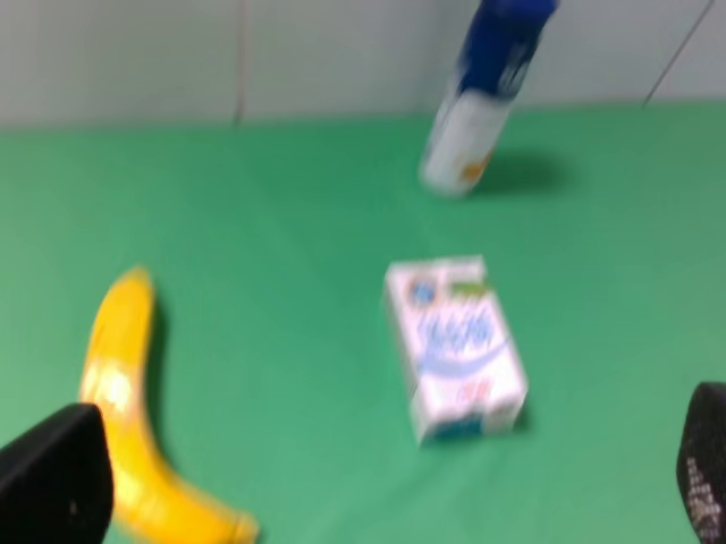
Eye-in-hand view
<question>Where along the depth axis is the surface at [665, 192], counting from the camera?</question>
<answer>57.5 centimeters</answer>
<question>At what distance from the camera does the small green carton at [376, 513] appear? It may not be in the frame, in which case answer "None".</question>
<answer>None</answer>
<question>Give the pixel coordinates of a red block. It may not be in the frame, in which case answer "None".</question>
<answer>None</answer>
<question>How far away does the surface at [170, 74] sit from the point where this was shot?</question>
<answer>47.5 centimeters</answer>
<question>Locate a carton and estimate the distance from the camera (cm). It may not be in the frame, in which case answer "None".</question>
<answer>[456, 349], 39.4 centimeters</answer>
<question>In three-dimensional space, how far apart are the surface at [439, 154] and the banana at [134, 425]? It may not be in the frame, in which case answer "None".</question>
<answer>27.5 centimeters</answer>
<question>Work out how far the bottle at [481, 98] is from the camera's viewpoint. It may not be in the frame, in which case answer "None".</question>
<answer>44.6 centimeters</answer>
